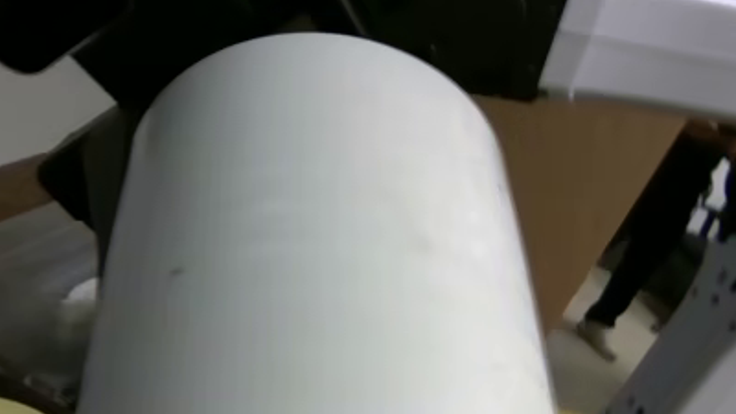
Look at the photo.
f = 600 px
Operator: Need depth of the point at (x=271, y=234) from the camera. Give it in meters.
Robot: In camera coordinates, the point at (x=271, y=234) has a depth of 0.072 meters.
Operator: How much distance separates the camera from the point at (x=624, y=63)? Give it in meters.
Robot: The point at (x=624, y=63) has a depth from the camera of 0.250 meters.
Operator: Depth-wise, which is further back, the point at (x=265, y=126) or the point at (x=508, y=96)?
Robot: For the point at (x=265, y=126) versus the point at (x=508, y=96), the deeper object is the point at (x=508, y=96).
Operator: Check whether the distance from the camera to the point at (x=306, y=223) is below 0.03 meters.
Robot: No.
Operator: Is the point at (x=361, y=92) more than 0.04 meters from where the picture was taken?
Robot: Yes.
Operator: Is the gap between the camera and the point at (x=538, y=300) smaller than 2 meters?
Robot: Yes.
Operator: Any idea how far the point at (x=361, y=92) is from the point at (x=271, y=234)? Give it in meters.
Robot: Straight-line distance, the point at (x=361, y=92) to the point at (x=271, y=234): 0.029 meters.
